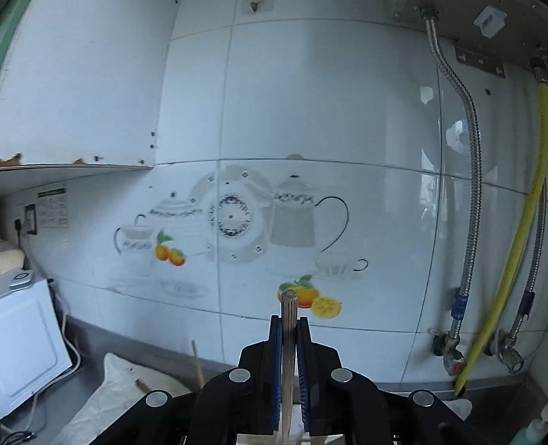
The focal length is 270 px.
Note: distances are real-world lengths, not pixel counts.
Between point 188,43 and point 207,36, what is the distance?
1.40 inches

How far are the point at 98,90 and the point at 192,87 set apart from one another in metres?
0.16

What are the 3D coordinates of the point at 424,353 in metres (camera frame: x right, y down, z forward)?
(0.255, 0.213, 0.357)

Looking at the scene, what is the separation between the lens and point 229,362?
0.44 m

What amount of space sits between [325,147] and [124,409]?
2.021ft

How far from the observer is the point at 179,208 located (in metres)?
0.42

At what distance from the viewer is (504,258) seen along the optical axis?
1.016ft

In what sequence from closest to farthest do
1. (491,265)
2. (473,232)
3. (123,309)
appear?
(473,232) → (491,265) → (123,309)

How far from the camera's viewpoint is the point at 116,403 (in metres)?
0.39

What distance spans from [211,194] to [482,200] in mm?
421

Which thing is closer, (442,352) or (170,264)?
(442,352)

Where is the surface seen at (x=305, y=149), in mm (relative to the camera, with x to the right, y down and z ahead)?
(43, -105, 367)

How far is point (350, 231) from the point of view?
0.37 m

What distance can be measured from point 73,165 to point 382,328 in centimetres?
49.7

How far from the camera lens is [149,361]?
45.3 centimetres

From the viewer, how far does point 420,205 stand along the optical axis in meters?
0.34

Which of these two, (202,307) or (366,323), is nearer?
(366,323)

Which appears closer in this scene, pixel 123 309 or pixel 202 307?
pixel 202 307

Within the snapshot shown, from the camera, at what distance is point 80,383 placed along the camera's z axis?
43.5 cm

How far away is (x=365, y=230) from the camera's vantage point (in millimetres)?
361

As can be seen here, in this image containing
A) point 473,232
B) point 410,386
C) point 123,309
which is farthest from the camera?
point 123,309

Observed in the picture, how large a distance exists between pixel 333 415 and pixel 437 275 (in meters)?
0.37

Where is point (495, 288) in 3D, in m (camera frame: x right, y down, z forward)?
(0.366, 0.095, 0.316)
